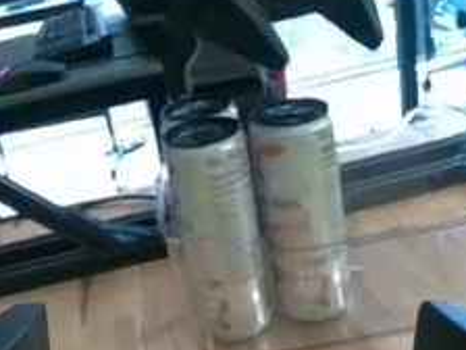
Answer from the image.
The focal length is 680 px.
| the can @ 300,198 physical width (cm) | 5 |
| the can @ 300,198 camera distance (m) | 0.44 |
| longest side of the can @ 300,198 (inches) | 6 |
